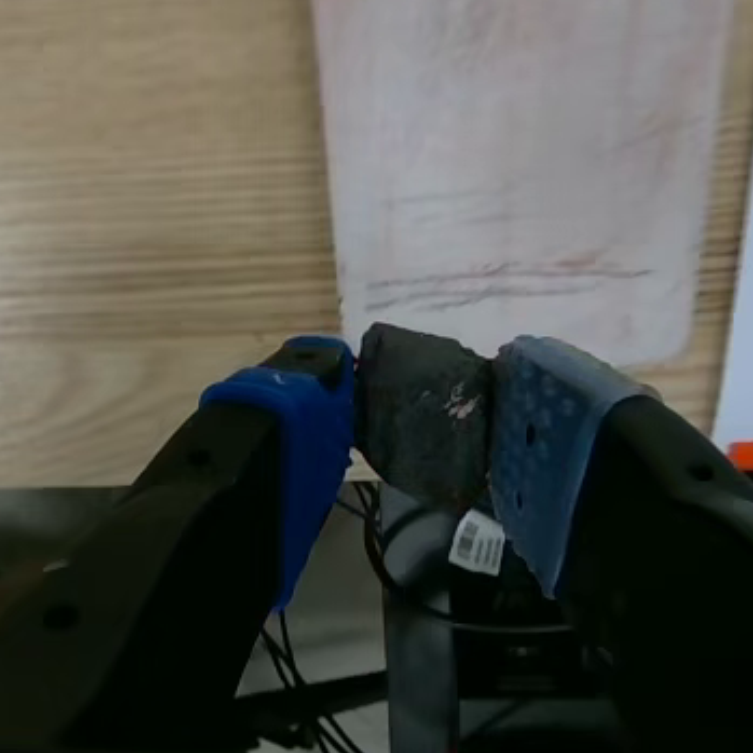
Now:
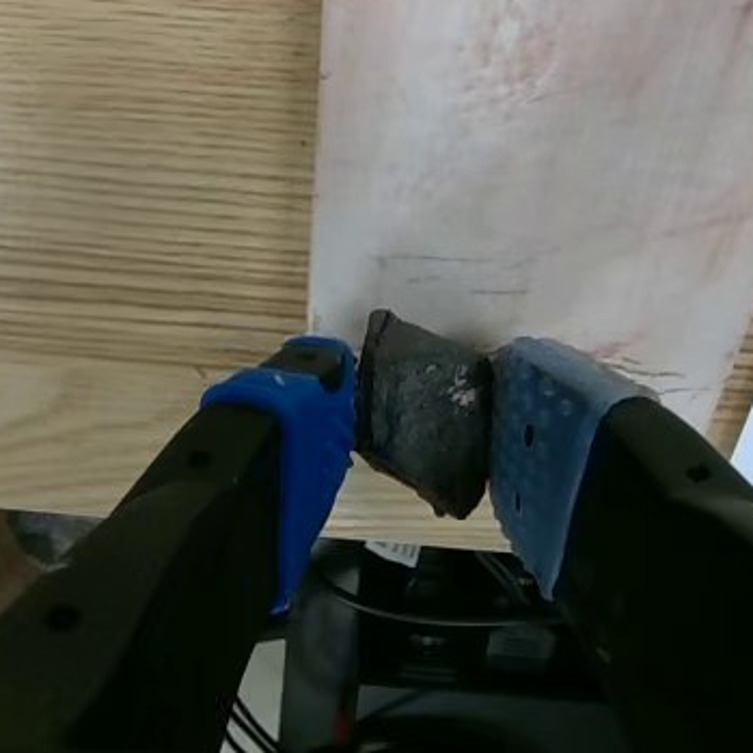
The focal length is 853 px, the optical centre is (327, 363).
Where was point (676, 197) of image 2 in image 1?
[618, 117]
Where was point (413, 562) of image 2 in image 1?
[495, 571]
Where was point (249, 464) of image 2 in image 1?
on the gripper
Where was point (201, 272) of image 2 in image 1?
[249, 250]
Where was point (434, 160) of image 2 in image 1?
[417, 116]
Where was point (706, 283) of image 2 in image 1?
[660, 188]
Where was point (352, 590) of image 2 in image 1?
[445, 609]
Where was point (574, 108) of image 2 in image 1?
[520, 57]
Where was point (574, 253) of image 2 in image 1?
[544, 178]
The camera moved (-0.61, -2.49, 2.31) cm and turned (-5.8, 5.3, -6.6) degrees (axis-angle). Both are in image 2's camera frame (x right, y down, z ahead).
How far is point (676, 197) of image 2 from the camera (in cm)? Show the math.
Same point in image 1: (618, 117)
Lens distortion: small
Corrected for the turn = (618, 117) rotated by (5.8, -5.3, 6.6) degrees = (572, 60)
Disparity in y = 60 − 197 = -137 px
Pixels from centre = 60 − 363 = -303 px
Depth = (focal length × move down − pixels from centre × move ahead) / disparity = (853 × (-2.49) − (-303) × 2.31) / (-137) = (-2123.97 − (-699.93)) / (-137) = -1424.04 / (-137) = 10.4 cm
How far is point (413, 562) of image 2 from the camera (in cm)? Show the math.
Same point in image 1: (495, 571)
Lens distortion: small
Corrected for the turn = (495, 571) rotated by (5.8, -5.3, 6.6) degrees = (393, 492)
Disparity in y = 492 − 562 = -70 px
Pixels from centre = 492 − 363 = 129 px
Depth = (focal length × move down − pixels from centre × move ahead) / disparity = (853 × (-2.49) − 129 × 2.31) / (-70) = (-2123.97 − 297.99) / (-70) = -2421.96 / (-70) = 34.6 cm
